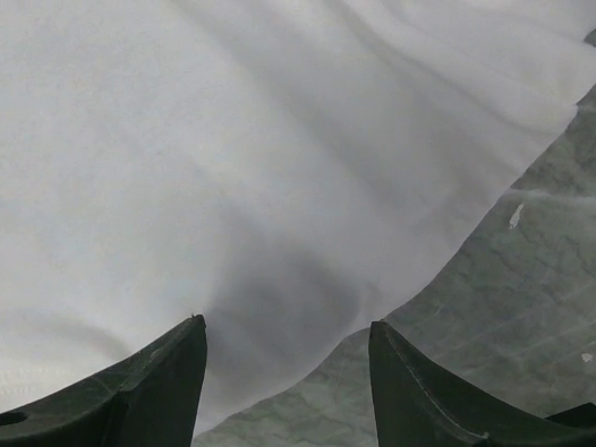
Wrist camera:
**How much distance separates the camera from the garment at column 110, row 165? I need it in m. No need to be exact.**
~0.14 meters.

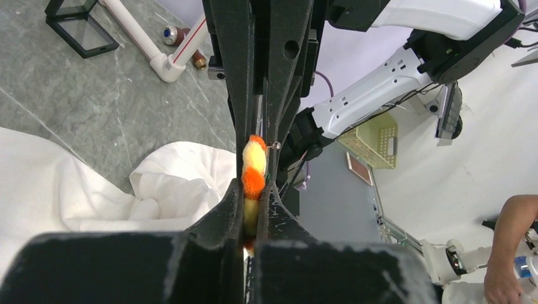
**How much distance separates the camera from the white garment at column 58, row 197? I need it in m. No need to be exact.**
~0.29 meters.

